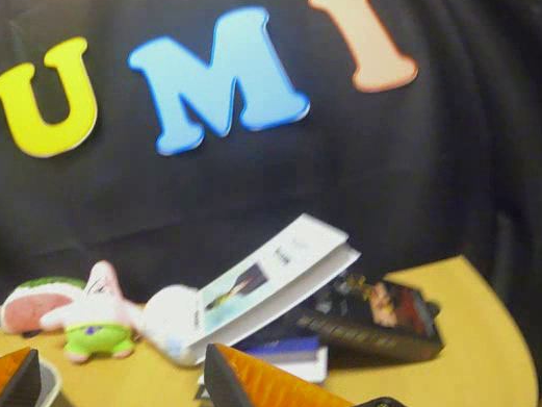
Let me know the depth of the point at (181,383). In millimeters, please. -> 473
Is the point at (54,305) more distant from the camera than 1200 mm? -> No
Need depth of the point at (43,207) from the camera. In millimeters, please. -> 784
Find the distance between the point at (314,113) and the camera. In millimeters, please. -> 764
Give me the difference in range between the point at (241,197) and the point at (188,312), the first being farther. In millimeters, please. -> 325
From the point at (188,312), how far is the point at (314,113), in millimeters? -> 553
